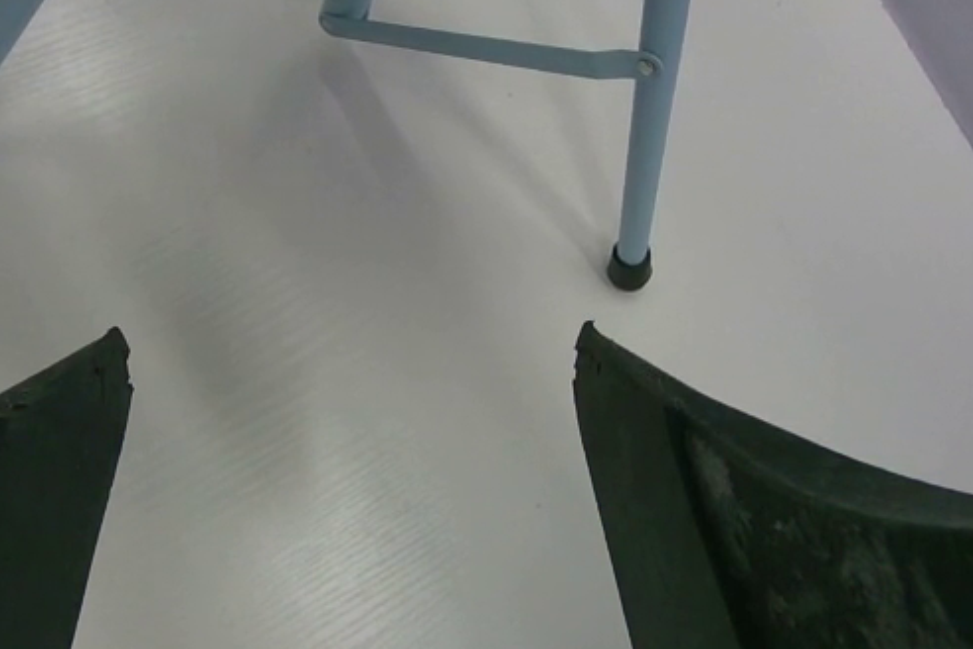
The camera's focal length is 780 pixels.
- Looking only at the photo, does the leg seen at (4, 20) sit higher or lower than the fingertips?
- higher
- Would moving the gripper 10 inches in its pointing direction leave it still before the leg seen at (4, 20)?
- no
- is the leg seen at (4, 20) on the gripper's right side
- no
